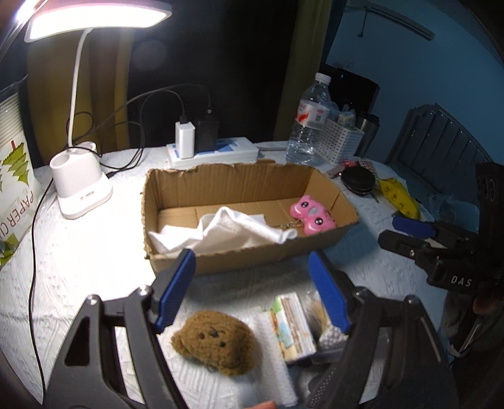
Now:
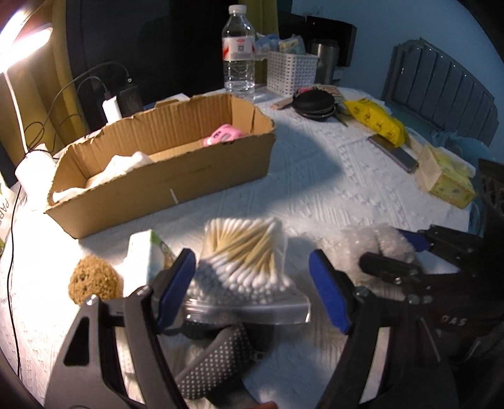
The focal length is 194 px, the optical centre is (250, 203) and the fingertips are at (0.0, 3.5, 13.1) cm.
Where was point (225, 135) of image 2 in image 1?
[313, 207]
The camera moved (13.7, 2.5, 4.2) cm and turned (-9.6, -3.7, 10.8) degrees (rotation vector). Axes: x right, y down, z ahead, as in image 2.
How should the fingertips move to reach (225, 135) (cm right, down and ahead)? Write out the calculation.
Same point in image 1: (313, 207)
Lens distortion: small
Corrected for the turn = (313, 207) rotated by (9.6, 3.7, -10.8) degrees = (325, 161)
Parallax in x = 325 - 225 = 100 px
Pixels from centre = 325 - 250 = 75 px
Depth = (focal length × move right - pixels from centre × move ahead) / parallax = (194 × 13.7 - 75 × 4.2) / 100 = (2657.8 - 315) / 100 = 2342.8 / 100 = 23.4 cm
Right of the camera ≈ -3.1 cm
Down from the camera ≈ -8.7 cm
From the fingertips = (right, down, depth) - fingertips = (-3.1, -8.7, 23.4) - (0.0, 3.5, 13.1) = (-3.1, -12.2, 10.3) cm
Between the fingers? no
